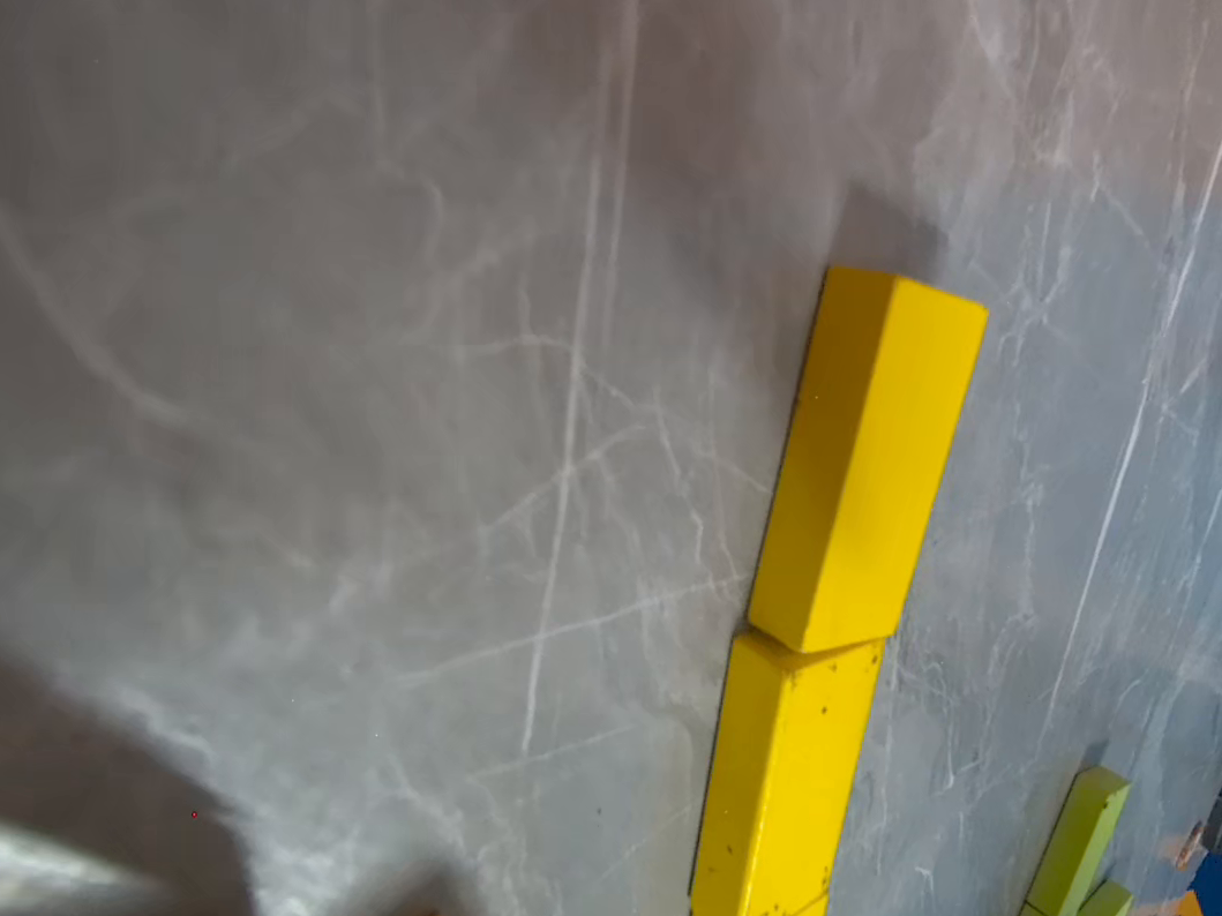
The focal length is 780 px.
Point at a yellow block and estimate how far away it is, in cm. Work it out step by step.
Position in the image: (894, 343)
Edges: (817, 651), (910, 281)
Size in the image = √((910 − 817)² + (651 − 281)²) = 382 px
True size ≈ 6.0 cm
Depth = focal length × true size ÷ size in the image = 780 × 6.0 ÷ 382 = 12.3 cm
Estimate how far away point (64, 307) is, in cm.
6.7
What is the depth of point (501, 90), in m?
0.084
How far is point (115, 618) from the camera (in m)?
0.077
